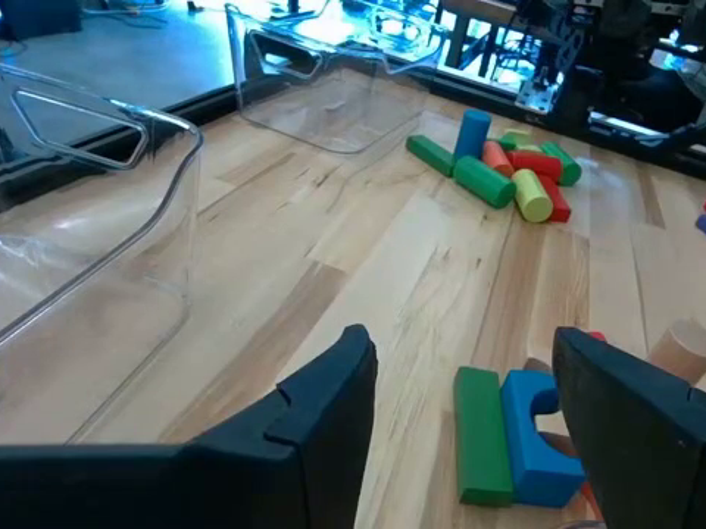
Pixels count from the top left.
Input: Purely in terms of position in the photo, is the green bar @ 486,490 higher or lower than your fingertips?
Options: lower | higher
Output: lower
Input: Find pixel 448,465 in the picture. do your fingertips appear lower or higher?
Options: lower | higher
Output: higher
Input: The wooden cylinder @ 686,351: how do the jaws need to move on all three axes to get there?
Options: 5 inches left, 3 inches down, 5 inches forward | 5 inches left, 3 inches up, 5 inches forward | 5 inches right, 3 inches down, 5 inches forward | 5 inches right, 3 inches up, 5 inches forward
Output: 5 inches right, 3 inches down, 5 inches forward
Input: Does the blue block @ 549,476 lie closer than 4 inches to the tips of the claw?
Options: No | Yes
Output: No
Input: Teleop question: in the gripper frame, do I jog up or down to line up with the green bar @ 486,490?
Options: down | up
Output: down
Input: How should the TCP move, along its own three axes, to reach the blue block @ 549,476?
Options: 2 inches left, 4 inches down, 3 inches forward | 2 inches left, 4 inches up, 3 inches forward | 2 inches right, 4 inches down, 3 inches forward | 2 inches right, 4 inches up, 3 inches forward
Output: 2 inches right, 4 inches down, 3 inches forward
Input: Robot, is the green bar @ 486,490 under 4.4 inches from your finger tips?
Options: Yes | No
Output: No
